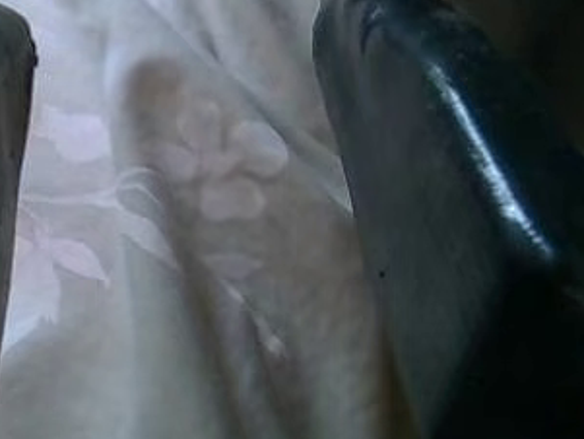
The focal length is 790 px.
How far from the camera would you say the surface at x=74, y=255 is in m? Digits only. 0.228
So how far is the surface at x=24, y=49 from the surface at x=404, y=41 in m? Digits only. 0.043
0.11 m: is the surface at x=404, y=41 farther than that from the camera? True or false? False
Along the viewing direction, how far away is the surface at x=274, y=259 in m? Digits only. 0.221
